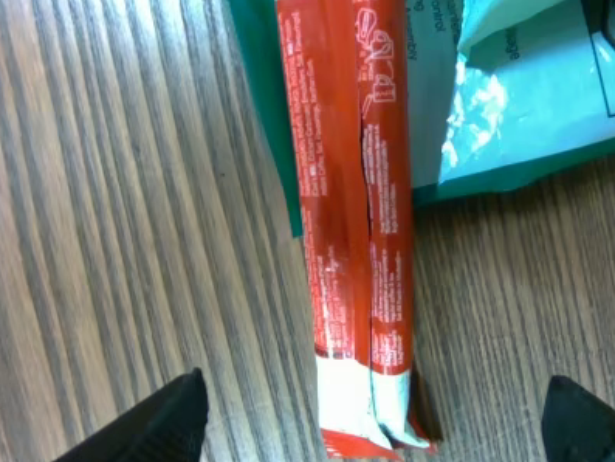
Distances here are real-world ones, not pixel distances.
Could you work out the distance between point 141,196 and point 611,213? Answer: Roughly 12.5 centimeters.
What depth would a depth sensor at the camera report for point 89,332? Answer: Roughly 16.6 centimeters.
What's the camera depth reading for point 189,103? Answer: Roughly 14.2 centimeters.
